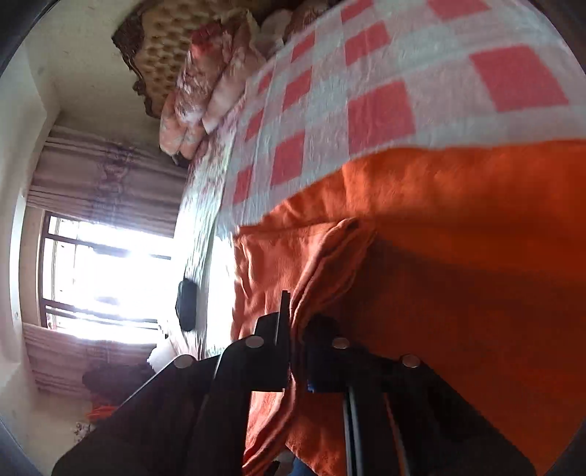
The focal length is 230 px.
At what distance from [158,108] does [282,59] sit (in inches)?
87.03

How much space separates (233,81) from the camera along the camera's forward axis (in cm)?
81.2

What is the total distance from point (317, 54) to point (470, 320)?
34.6cm

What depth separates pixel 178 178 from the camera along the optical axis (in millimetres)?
2541

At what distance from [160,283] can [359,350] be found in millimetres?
3263

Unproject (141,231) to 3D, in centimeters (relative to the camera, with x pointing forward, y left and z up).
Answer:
(236.5, 191.4, 15.1)

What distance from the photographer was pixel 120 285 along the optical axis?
2.346 m

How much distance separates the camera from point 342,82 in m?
0.192

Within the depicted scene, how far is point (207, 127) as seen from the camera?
1173 millimetres

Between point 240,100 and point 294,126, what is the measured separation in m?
0.935

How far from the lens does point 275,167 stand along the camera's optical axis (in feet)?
0.897

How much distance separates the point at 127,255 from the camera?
237.3 cm

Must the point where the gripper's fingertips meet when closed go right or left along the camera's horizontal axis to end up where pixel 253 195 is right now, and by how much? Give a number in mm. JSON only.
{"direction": "left", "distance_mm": 59}

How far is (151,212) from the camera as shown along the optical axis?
95.43 inches

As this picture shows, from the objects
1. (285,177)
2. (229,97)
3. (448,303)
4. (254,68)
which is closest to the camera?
(448,303)

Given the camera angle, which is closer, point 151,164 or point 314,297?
point 314,297

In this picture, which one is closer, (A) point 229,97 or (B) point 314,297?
(B) point 314,297

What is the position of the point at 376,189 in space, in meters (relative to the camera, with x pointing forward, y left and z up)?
(0.137, -0.052, 0.035)

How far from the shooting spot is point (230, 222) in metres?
0.364

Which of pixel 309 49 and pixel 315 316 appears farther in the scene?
pixel 309 49

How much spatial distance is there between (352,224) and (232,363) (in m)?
0.093

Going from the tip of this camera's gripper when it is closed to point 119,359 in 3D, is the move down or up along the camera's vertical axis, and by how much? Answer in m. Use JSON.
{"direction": "down", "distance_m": 1.231}

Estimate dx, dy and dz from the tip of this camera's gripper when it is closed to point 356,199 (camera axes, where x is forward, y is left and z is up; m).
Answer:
(0.019, -0.040, 0.067)

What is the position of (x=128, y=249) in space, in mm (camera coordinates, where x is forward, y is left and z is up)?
(2357, 2151, -65)

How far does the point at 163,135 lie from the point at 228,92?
2.901ft

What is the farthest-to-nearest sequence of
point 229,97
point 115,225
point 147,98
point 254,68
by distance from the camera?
1. point 115,225
2. point 147,98
3. point 229,97
4. point 254,68

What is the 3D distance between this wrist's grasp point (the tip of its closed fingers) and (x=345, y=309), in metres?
0.032
